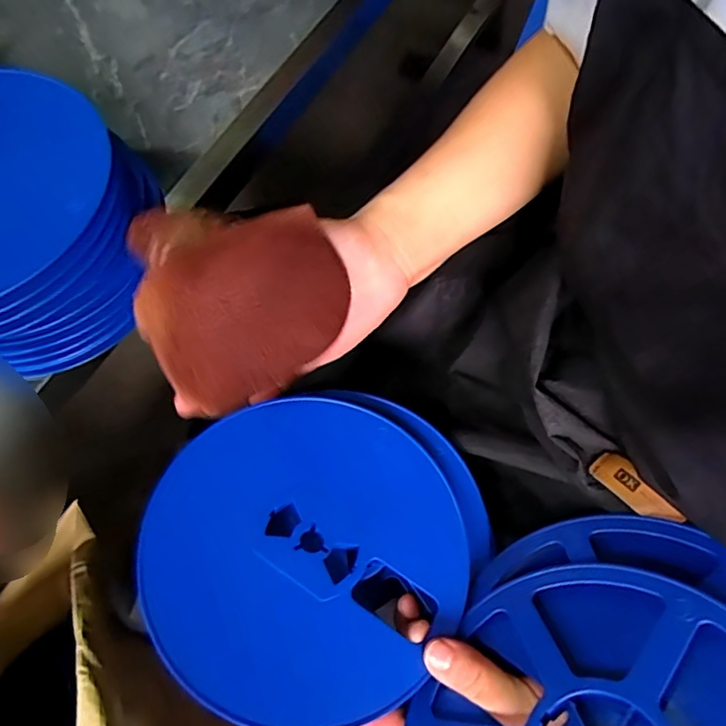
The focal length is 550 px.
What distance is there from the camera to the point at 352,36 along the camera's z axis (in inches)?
21.07

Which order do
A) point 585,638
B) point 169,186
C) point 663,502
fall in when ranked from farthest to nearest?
point 169,186
point 663,502
point 585,638

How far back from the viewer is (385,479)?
333 millimetres

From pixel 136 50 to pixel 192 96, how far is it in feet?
0.249

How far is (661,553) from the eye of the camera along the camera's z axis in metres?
0.297

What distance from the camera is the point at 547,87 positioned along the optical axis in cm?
33.3

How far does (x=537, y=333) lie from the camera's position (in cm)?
35.1

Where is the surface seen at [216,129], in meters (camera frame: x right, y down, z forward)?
(-0.125, -0.199, 0.471)

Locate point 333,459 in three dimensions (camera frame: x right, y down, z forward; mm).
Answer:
(-18, 59, 335)

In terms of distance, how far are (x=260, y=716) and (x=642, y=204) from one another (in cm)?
28.7

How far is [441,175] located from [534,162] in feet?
0.198

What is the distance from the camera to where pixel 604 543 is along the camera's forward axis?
31.2cm

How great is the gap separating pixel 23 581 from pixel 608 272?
22.35 inches

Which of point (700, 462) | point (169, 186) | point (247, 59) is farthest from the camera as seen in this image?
point (247, 59)

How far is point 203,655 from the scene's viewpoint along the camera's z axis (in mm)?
259

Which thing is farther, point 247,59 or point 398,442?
point 247,59

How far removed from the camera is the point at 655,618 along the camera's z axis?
0.858 ft

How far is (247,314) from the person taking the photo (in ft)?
0.928

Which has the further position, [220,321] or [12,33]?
[12,33]

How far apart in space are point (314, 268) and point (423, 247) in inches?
3.46

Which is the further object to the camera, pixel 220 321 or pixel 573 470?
pixel 573 470

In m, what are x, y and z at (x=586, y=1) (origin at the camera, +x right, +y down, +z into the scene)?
(0.120, -0.195, 0.297)

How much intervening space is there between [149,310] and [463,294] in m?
0.295
